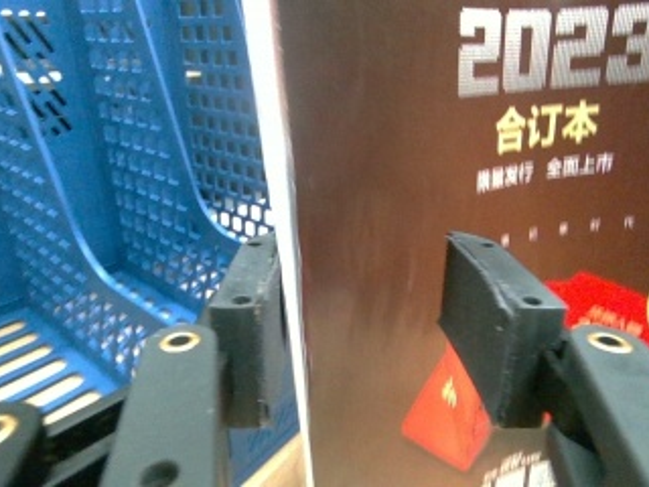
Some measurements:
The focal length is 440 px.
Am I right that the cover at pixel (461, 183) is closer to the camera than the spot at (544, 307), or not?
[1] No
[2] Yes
1

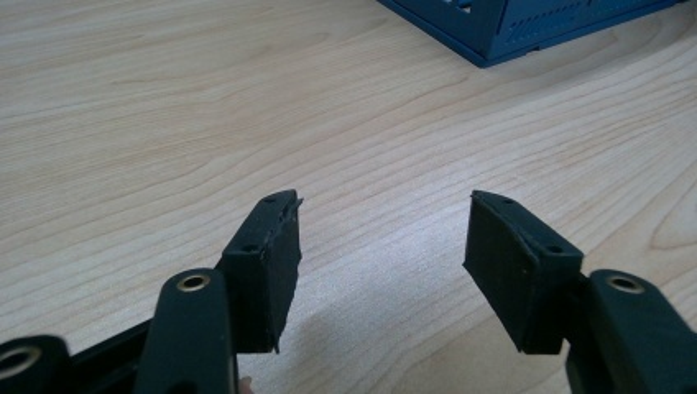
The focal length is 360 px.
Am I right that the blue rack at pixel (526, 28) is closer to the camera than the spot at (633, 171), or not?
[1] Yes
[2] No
2

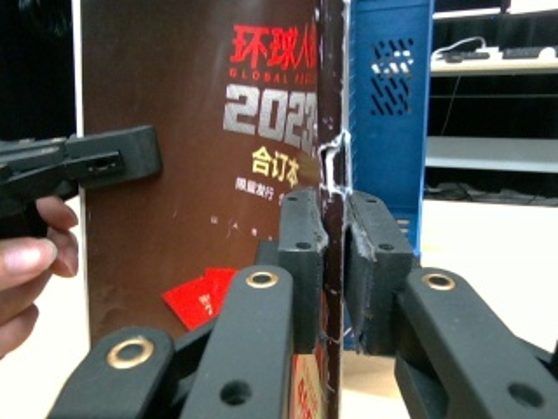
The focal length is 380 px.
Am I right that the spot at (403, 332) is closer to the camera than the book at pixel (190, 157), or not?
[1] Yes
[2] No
1

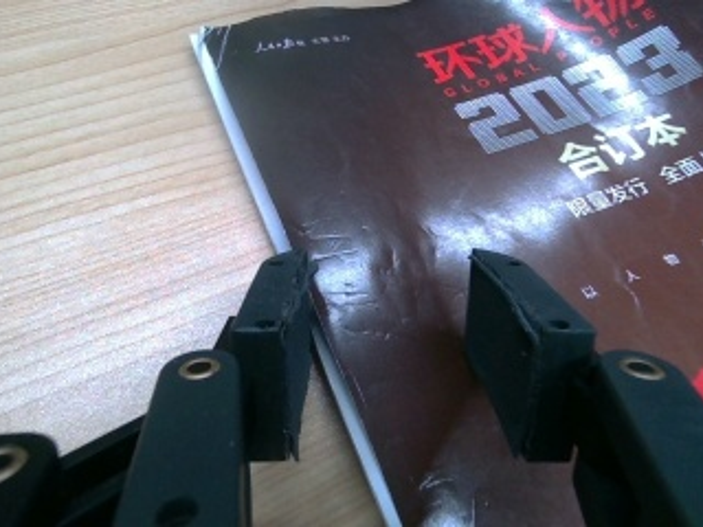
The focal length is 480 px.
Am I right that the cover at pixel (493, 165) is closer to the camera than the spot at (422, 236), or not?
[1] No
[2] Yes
1

